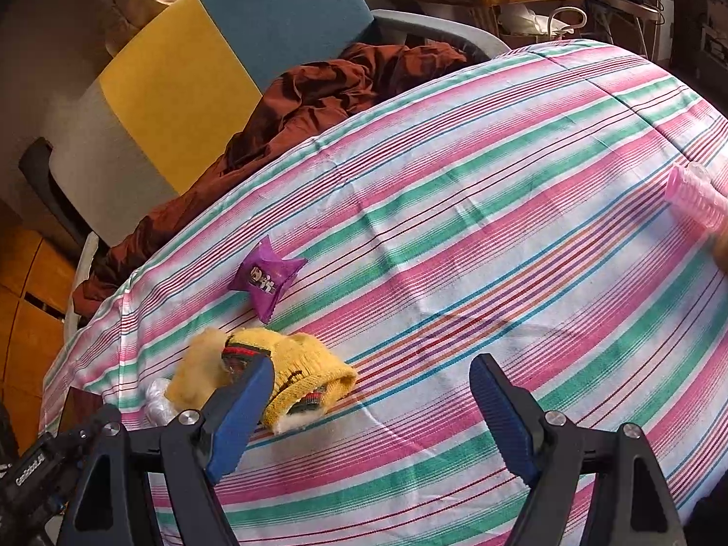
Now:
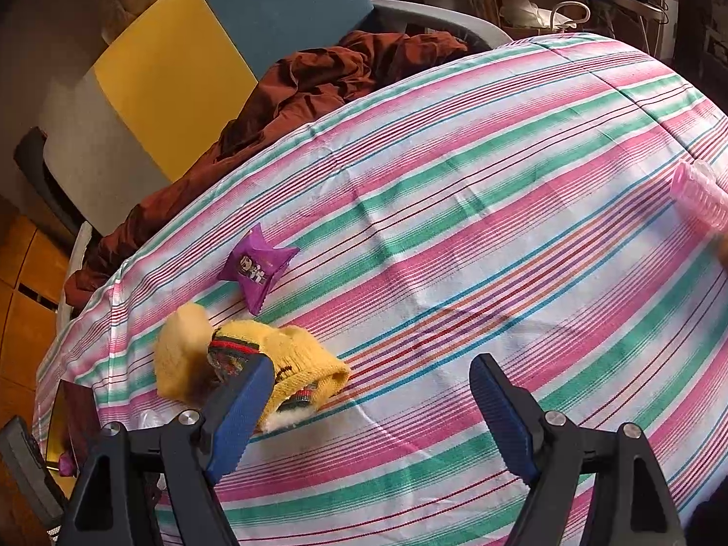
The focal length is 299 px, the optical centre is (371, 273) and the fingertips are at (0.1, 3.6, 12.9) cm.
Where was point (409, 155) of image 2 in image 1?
[411, 168]
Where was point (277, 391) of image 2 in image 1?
[288, 393]
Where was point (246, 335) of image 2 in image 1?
[258, 342]
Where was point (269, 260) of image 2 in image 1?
[278, 271]
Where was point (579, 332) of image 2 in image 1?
[575, 334]
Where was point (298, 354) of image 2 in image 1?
[308, 359]
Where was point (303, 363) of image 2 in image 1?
[313, 367]
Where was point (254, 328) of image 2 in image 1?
[265, 335]
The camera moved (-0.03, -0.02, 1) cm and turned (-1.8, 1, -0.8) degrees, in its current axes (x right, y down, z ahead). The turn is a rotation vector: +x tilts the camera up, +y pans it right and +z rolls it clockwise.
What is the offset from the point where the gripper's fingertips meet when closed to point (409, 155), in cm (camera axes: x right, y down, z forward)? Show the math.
In image 1: (411, 168)
Lens distortion: small
Without the rotation = (411, 168) rotated by (1.8, -1, 0.8) degrees = (408, 158)
Shift in y = 158 - 155 = 3 px, too small to triangulate
Estimated depth ≈ 23.3 cm
Right of the camera ≈ 3.2 cm
Down from the camera ≈ -9.8 cm
Offset = (right, down, depth) - fingertips = (3.2, -9.8, 23.3) - (0.1, 3.6, 12.9) = (3.1, -13.4, 10.4) cm
Between the fingers? no
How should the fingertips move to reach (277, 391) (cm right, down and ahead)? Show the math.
In image 1: (288, 393)
Lens distortion: small
Without the rotation = (288, 393) rotated by (1.8, -1, 0.8) degrees = (282, 382)
Shift in y = 382 - 391 = -9 px, too small to triangulate
Estimated depth ≈ 13.7 cm
Right of the camera ≈ -4.7 cm
Down from the camera ≈ 5.9 cm
Offset = (right, down, depth) - fingertips = (-4.7, 5.9, 13.7) - (0.1, 3.6, 12.9) = (-4.8, 2.3, 0.8) cm
Between the fingers? no
